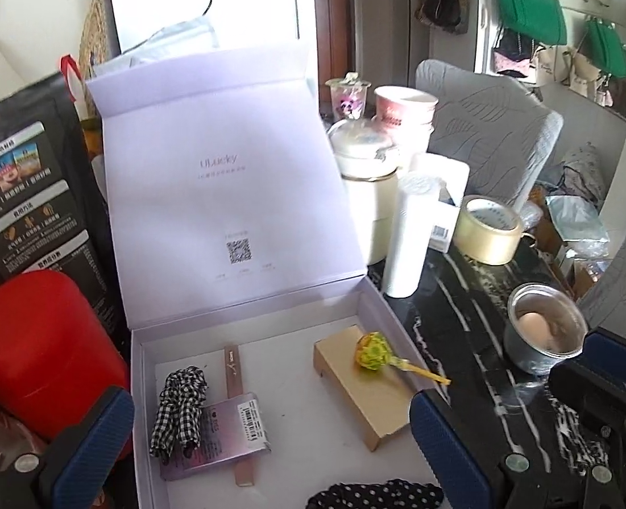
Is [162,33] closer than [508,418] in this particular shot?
No

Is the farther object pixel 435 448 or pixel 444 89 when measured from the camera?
pixel 444 89

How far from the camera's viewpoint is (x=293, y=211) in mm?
316

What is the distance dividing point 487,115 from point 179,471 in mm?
753

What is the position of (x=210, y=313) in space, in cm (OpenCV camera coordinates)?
(-8.7, 5.0, 28.7)

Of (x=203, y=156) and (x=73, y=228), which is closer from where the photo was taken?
(x=73, y=228)

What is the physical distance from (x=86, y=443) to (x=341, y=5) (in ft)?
13.07

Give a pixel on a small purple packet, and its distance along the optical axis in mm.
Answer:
[222, 434], 225 mm

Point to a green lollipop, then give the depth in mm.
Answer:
(376,351), 250 mm

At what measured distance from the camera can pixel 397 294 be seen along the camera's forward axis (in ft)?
1.25

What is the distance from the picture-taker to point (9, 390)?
132mm

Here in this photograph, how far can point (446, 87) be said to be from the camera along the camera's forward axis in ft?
2.31

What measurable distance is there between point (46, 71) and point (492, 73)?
189.6 centimetres

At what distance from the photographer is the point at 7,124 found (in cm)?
17.5

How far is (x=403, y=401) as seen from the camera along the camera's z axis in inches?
9.47

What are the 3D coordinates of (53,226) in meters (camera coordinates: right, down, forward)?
(-0.205, -0.028, 0.223)

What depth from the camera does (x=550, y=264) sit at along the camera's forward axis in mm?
1435

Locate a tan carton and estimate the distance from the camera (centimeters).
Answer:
(361, 388), 25.0 centimeters

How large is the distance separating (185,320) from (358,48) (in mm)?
3656

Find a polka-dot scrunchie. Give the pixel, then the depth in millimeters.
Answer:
[376,499], 194 millimeters

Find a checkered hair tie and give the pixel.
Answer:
(179, 408)

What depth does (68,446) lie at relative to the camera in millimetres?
61

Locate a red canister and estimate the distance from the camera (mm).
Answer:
(43,354), 148 mm
